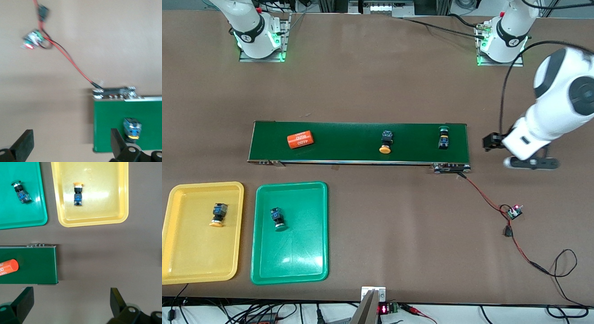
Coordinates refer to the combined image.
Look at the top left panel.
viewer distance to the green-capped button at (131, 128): 332 mm.
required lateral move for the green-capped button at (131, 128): Right.
